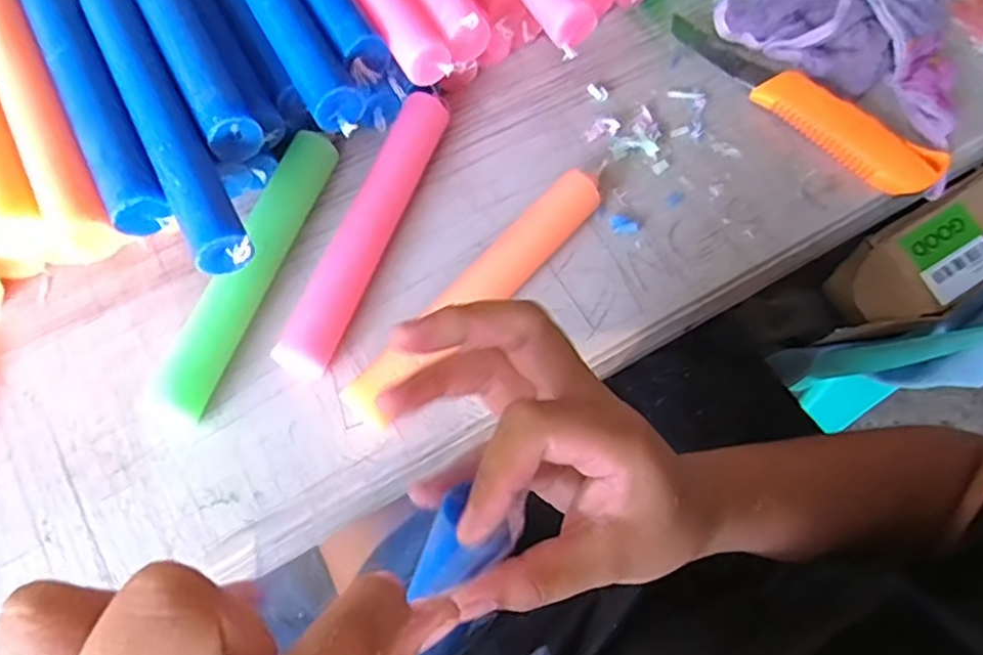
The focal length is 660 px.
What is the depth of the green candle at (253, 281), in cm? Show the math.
Opposite edges: (319, 133), (173, 408)
Actual size ≈ 18.2 cm
Size in pixels = sqrt((319 - 173)^2 + (408 - 133)^2) = 311 px
Depth = focal length * actual size / size in pixels = 660 * 18.2 / 311 = 38.6 cm
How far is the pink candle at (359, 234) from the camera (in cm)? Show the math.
Opposite edges: (434, 93), (293, 374)
Actual size ≈ 18.8 cm
Size in pixels = sqrt((434 - 293)^2 + (374 - 93)^2) = 314 px
Depth = focal length * actual size / size in pixels = 660 * 18.8 / 314 = 39.5 cm
